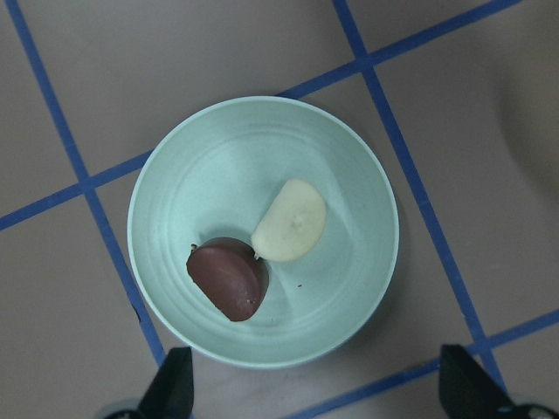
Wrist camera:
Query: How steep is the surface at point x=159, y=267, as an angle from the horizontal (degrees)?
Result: 39°
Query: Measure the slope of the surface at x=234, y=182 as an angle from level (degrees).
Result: 2°
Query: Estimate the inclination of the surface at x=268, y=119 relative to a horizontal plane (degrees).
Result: 43°
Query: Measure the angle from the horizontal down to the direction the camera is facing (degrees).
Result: 86°
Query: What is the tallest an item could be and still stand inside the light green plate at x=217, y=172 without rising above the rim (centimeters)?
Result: 2.3 centimetres
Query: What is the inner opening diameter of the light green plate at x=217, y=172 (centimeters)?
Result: 19.2 centimetres
